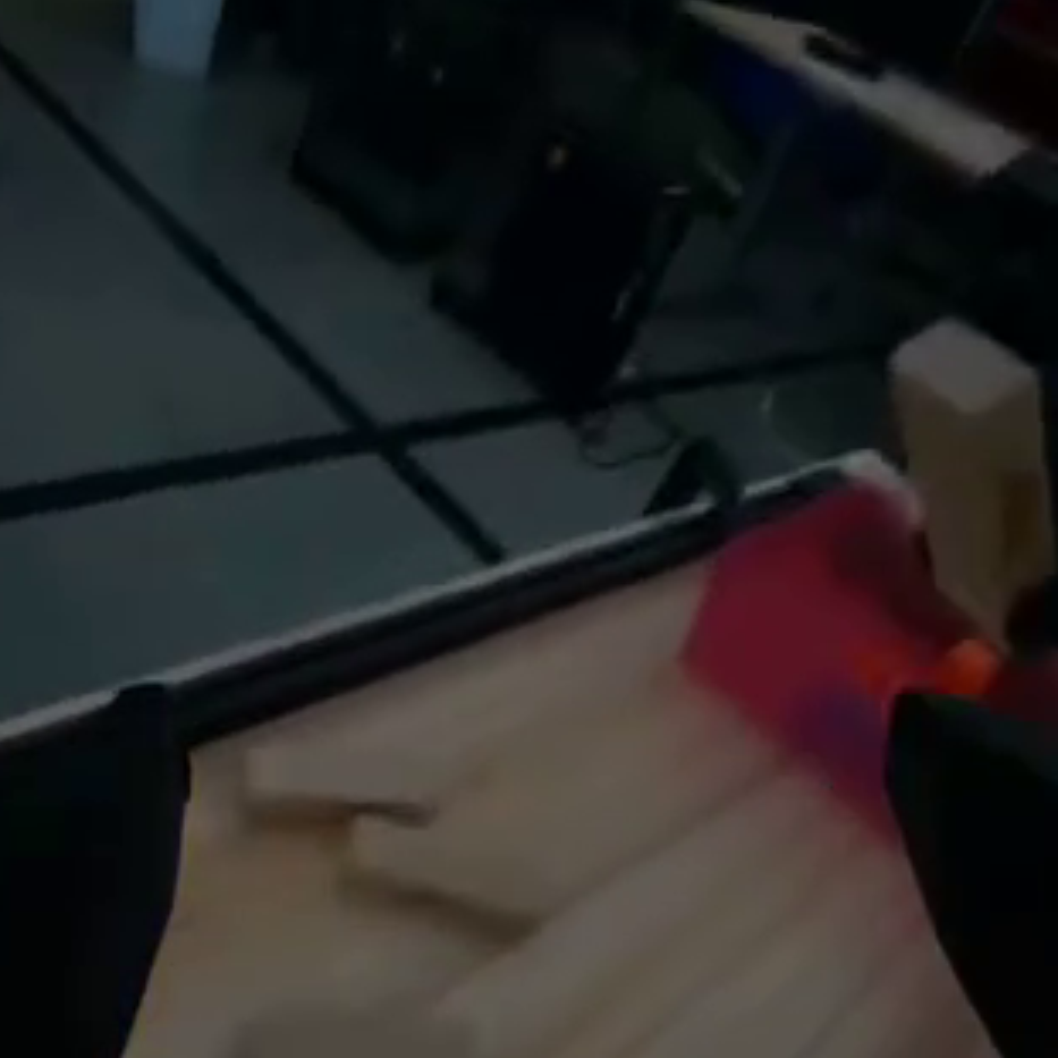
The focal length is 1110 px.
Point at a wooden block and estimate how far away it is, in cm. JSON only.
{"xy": [964, 386], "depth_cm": 19.1}
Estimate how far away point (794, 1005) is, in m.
0.438
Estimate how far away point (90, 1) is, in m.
3.670
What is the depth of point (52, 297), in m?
2.255
